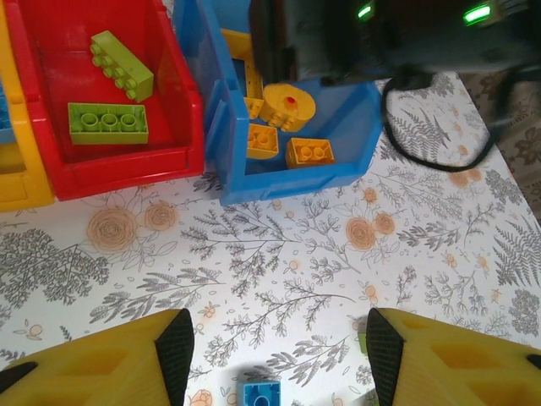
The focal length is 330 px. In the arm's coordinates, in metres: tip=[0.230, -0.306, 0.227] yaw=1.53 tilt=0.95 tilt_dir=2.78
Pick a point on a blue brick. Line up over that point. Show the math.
Blue brick: pixel (252, 393)
Spot straight below the gripper: (178, 345)
Gap right in the picture ≈ 0.060 m
Gap up in the picture ≈ -0.037 m
Picture right, in the arm's axes = (cos(yaw), sin(yaw)) = (cos(1.53), sin(1.53)) = (0.041, 0.999)
Picture up, in the arm's axes = (-sin(yaw), cos(yaw)) = (-0.999, 0.041)
Move = gap right × picture right + gap up × picture up = 0.060 × (0.041, 0.999) + (-0.037) × (-0.999, 0.041) = (0.039, 0.058) m
Goal = tip + move = (0.230, -0.306) + (0.039, 0.058) = (0.269, -0.248) m
Distance to move = √(0.039² + 0.058²) = 0.070 m
Lined up already (within 0.02 m)? 0.070 ≥ 0.02, so no
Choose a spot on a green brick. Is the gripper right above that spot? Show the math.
Green brick: pixel (122, 68)
Spot straight below the gripper: (178, 345)
Gap right in the picture ≈ -0.083 m
Gap up in the picture ≈ 0.241 m
Picture right, in the arm's axes = (cos(yaw), sin(yaw)) = (cos(1.53), sin(1.53)) = (0.041, 0.999)
Picture up, in the arm's axes = (-sin(yaw), cos(yaw)) = (-0.999, 0.041)
Move = gap right × picture right + gap up × picture up = -0.083 × (0.041, 0.999) + 0.241 × (-0.999, 0.041) = (-0.244, -0.073) m
Goal = tip + move = (0.230, -0.306) + (-0.244, -0.073) = (-0.014, -0.379) m
Distance to move = √((-0.244)² + (-0.073)²) = 0.255 m
Lined up (within 0.02 m)? 0.255 ≥ 0.02, so no
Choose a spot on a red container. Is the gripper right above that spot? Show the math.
Red container: pixel (51, 31)
Spot straight below the gripper: (178, 345)
Gap right in the picture ≈ -0.147 m
Gap up in the picture ≈ 0.264 m
Picture right, in the arm's axes = (cos(yaw), sin(yaw)) = (cos(1.53), sin(1.53)) = (0.041, 0.999)
Picture up, in the arm's axes = (-sin(yaw), cos(yaw)) = (-0.999, 0.041)
Move = gap right × picture right + gap up × picture up = -0.147 × (0.041, 0.999) + 0.264 × (-0.999, 0.041) = (-0.270, -0.136) m
Goal = tip + move = (0.230, -0.306) + (-0.270, -0.136) = (-0.040, -0.442) m
Distance to move = √((-0.270)² + (-0.136)²) = 0.302 m
Lined up (within 0.02 m)? 0.302 ≥ 0.02, so no
